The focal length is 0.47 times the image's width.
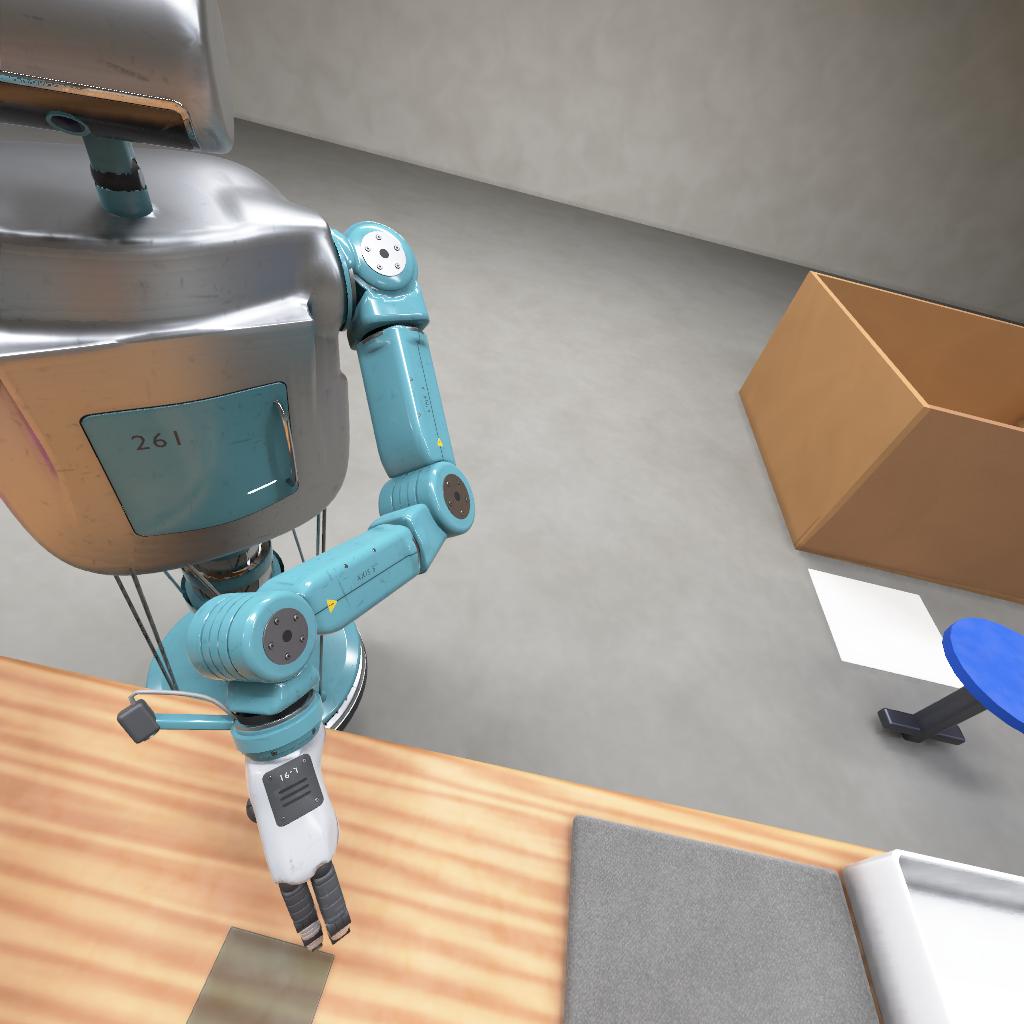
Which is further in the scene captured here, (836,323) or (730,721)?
(836,323)

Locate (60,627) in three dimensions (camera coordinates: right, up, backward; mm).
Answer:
(-1242, -318, -1391)

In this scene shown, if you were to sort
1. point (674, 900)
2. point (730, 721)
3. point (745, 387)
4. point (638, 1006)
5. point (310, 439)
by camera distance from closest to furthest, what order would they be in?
1. point (638, 1006)
2. point (674, 900)
3. point (310, 439)
4. point (730, 721)
5. point (745, 387)

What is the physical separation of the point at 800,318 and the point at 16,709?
3.184m

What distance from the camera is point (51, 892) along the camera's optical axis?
18.22 inches

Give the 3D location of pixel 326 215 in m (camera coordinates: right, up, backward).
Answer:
(-1.458, 2.330, -3.973)

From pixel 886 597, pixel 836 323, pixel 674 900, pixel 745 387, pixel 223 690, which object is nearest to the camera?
pixel 674 900

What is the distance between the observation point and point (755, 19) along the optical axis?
4474 millimetres

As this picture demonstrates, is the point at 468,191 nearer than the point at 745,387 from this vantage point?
No

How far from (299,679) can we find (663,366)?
325.8 centimetres

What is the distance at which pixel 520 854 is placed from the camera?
55.4cm

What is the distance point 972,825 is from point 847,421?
142.4 cm

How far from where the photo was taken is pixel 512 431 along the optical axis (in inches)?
95.90

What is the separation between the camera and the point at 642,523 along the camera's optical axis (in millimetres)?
2152

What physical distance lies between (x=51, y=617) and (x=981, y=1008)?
1.989 meters

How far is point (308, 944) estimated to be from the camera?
0.397m

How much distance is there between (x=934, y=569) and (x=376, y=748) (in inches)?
100.43

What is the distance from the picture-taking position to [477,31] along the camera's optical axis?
477.7 centimetres

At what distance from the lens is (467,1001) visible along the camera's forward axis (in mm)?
465

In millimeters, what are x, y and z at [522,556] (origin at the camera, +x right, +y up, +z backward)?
(39, -167, -1893)

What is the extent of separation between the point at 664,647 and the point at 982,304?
6.896m

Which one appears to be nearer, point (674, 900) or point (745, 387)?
point (674, 900)

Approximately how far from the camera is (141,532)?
621mm
